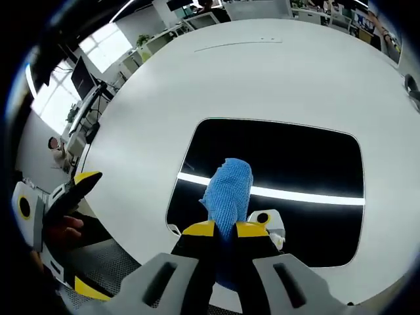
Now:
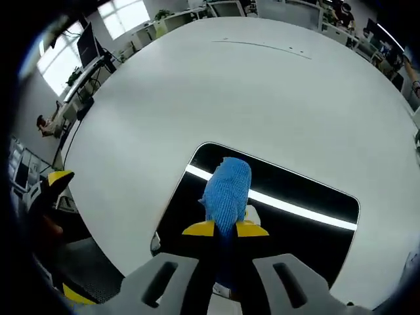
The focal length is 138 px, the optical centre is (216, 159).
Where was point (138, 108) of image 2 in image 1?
[141, 117]
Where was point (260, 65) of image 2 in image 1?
[236, 59]
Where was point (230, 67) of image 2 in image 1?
[211, 68]
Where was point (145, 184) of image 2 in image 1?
[156, 169]
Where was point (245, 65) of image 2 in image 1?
[223, 62]
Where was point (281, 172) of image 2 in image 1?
[268, 127]
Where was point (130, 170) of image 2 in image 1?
[142, 163]
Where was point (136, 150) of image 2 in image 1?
[145, 146]
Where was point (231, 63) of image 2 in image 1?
[211, 64]
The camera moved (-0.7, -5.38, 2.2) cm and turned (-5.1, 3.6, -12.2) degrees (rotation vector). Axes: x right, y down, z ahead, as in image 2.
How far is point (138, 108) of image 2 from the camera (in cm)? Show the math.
Match in image 1: (141, 117)
Lens distortion: too large to triangulate
Depth by eye ≈ 22.0 cm
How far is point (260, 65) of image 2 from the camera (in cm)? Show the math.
Match in image 1: (236, 59)
Lens distortion: too large to triangulate
Depth by eye ≈ 22.1 cm
